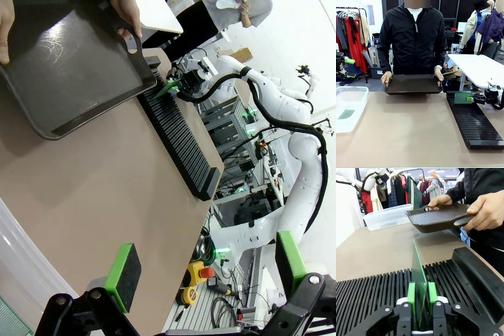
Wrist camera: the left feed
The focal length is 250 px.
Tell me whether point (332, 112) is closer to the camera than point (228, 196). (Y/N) N
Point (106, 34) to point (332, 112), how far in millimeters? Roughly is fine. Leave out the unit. 4266
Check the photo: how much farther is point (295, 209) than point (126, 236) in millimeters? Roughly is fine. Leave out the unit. 322
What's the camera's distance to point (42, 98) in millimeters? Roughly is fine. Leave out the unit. 378
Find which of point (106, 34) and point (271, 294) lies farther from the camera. point (271, 294)
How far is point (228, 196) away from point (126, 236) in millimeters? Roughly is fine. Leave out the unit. 2724
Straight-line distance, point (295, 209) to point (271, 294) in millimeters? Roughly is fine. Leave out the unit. 742
